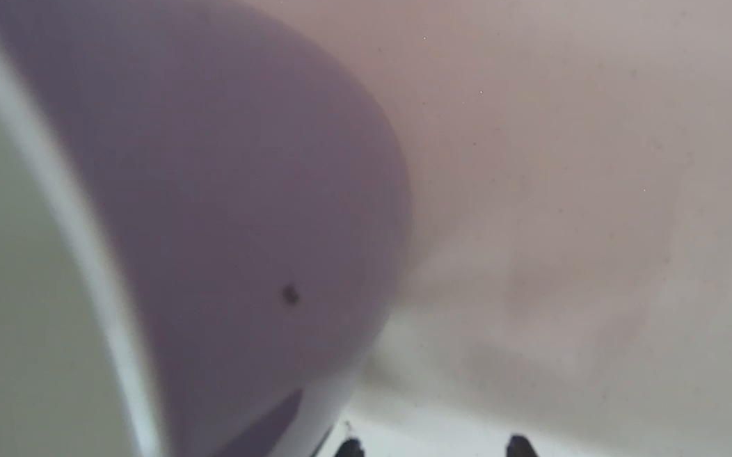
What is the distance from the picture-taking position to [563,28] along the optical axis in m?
0.093

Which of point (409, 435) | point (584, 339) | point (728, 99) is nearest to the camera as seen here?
point (728, 99)

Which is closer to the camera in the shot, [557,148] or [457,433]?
[557,148]

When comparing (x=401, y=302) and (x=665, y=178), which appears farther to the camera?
(x=401, y=302)

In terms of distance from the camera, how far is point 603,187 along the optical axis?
9.8 centimetres

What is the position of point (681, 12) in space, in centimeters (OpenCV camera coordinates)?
(6.4, -4.1, 8.4)

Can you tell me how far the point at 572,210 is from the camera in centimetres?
10.2

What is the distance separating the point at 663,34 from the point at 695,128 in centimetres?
2.0

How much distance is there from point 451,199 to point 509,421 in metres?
0.056

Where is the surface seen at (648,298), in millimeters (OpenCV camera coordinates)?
(65, 15, 100)

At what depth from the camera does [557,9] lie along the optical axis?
0.304 feet

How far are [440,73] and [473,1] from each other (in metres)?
0.016

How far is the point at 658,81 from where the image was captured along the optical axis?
0.089 meters

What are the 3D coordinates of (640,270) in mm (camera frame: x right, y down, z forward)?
(63, 9, 100)

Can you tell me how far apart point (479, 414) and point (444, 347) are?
1.9cm

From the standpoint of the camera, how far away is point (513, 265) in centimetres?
11.0

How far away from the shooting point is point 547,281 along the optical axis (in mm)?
108

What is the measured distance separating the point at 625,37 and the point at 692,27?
13mm

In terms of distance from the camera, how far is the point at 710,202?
0.091 meters

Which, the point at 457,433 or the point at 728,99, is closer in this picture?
the point at 728,99

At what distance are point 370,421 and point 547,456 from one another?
0.048 metres

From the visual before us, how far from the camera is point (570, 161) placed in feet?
0.326

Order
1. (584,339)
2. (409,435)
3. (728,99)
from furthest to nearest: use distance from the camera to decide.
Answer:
(409,435), (584,339), (728,99)
